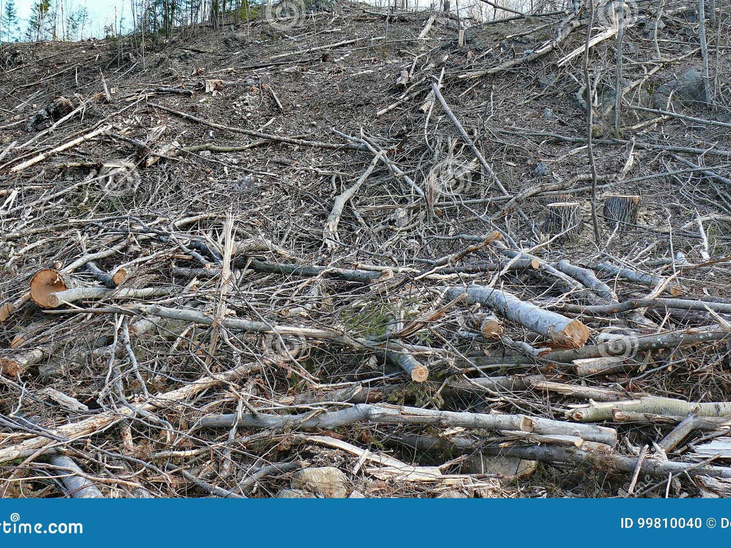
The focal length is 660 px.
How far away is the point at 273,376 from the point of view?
385 centimetres

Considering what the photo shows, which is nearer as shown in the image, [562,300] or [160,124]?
[562,300]

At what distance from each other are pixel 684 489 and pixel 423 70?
7.38 m

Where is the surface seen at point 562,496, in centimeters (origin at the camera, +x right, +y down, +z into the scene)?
(94, 106, 317)

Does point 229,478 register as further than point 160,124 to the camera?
No

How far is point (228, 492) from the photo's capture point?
292 cm

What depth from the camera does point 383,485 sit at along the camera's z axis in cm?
307

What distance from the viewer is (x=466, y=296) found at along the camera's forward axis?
4079mm

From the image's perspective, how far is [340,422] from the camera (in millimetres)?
3337

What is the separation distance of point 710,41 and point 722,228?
438 cm

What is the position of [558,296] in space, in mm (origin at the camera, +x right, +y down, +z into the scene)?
(1294, 154, 4447)

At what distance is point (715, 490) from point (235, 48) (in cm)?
1028

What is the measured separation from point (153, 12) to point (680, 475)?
38.4ft

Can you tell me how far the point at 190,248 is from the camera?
5394 mm

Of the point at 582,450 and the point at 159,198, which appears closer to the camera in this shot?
the point at 582,450

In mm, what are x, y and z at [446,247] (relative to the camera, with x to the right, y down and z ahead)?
(735, -243, 6008)

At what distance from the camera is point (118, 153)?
7424 millimetres

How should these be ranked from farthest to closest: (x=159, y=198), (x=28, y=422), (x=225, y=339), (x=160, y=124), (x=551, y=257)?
(x=160, y=124) → (x=159, y=198) → (x=551, y=257) → (x=225, y=339) → (x=28, y=422)

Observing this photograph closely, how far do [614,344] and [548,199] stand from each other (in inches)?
128

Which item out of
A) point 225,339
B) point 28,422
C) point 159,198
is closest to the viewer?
point 28,422

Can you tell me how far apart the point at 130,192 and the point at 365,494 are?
4.89m

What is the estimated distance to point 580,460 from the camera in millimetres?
3198

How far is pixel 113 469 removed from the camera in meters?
3.11
